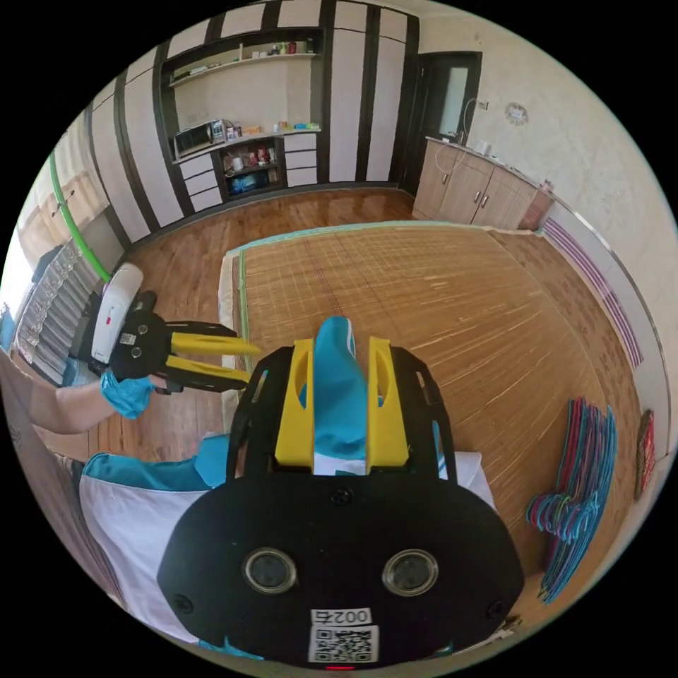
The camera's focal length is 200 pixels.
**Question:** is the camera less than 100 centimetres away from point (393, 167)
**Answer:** nope

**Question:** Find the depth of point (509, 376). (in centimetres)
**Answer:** 37.1 centimetres

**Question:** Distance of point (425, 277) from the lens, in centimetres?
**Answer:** 52.4 centimetres

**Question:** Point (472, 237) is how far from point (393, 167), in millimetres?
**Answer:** 2690 millimetres

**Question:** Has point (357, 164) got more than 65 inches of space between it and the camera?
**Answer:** yep

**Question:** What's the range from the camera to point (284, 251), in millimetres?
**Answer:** 556 millimetres

